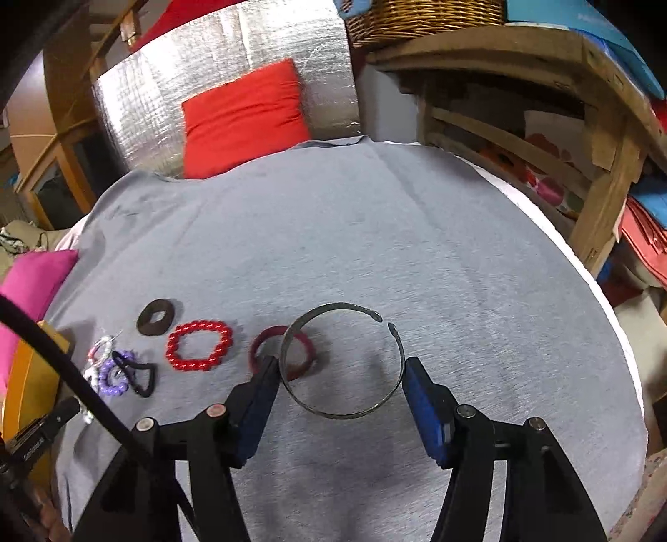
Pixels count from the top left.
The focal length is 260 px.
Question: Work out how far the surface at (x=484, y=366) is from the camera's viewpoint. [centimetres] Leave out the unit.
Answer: 15.2

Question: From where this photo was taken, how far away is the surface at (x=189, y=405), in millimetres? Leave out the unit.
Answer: 158

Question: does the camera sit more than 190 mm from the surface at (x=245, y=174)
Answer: yes

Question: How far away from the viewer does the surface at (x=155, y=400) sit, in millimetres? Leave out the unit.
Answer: 161

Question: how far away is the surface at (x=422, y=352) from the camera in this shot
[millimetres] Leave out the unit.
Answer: 168

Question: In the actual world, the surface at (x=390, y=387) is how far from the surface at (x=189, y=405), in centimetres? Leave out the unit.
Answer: 14.9

